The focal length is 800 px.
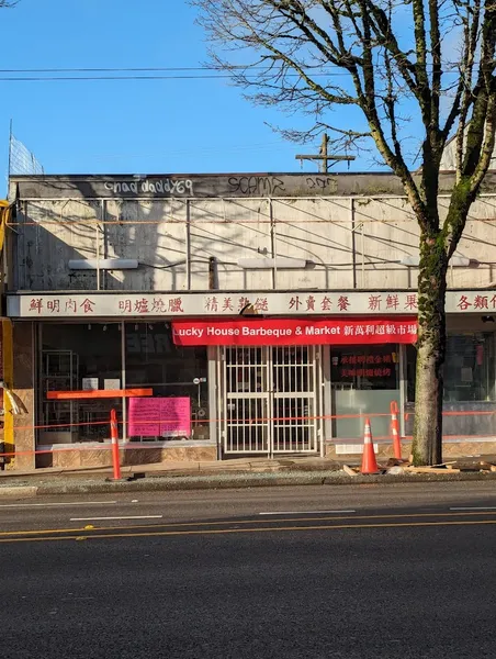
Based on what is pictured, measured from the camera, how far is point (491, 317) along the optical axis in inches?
658

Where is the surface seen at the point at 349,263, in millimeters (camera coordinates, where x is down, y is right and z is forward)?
(-1410, 2156, 16969)

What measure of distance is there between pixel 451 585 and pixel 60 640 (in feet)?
9.95

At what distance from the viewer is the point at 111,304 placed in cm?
1543

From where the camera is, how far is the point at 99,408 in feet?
54.0

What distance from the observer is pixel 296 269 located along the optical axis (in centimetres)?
1692

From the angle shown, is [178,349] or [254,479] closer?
[254,479]

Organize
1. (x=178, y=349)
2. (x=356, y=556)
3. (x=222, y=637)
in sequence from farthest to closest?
(x=178, y=349)
(x=356, y=556)
(x=222, y=637)

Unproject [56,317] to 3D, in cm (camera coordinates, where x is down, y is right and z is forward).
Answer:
(-22, -371, 1546)

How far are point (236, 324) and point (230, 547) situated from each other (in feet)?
27.2

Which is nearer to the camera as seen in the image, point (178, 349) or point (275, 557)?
point (275, 557)

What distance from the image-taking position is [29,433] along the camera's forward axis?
16.0 meters

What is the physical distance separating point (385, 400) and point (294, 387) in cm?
192

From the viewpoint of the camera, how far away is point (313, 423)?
54.9 ft

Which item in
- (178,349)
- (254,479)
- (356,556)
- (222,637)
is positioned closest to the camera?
(222,637)

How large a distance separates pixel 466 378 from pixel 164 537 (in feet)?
33.1

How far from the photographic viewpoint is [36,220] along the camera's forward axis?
55.1 ft

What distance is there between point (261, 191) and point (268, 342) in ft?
11.3

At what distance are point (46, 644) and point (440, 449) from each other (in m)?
10.1

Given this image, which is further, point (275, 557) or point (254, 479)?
point (254, 479)

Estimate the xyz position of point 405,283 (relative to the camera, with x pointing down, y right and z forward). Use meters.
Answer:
(-0.97, 3.36, 17.03)

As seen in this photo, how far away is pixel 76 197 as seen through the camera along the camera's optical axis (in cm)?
1692

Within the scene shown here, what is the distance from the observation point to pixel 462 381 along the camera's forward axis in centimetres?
1702
